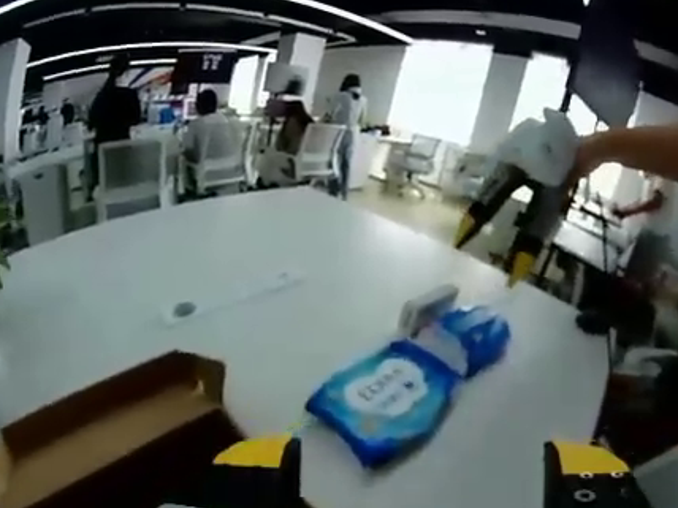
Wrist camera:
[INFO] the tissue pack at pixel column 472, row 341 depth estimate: 45 cm.
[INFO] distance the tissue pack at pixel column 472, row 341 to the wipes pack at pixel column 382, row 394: 18 cm.
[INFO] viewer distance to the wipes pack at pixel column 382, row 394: 35 cm.
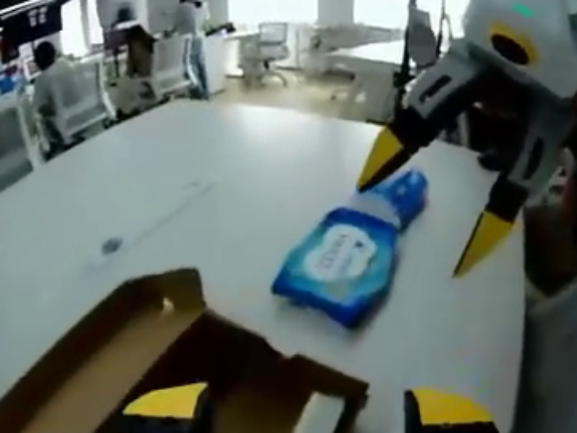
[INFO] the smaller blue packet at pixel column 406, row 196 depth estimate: 52 cm.
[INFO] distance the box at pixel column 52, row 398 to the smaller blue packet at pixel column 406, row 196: 57 cm.
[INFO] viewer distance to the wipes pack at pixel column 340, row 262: 40 cm.
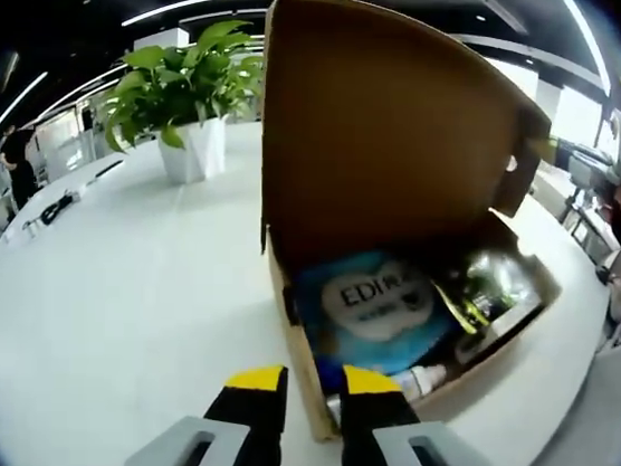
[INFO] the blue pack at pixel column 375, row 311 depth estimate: 18 cm.
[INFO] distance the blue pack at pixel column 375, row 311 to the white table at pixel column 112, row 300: 30 cm.
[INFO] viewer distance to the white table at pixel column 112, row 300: 21 cm.
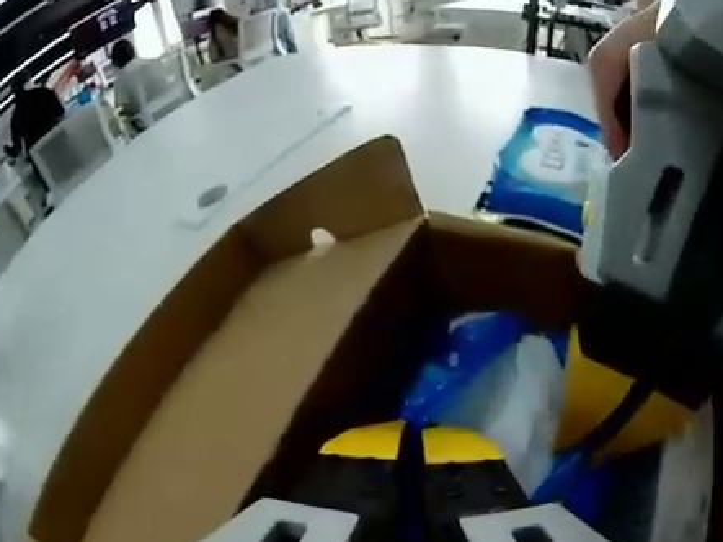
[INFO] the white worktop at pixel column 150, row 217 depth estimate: 37 cm.
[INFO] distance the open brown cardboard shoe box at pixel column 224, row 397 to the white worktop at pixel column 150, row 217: 34 cm.
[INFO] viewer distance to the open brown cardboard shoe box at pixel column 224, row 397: 13 cm.
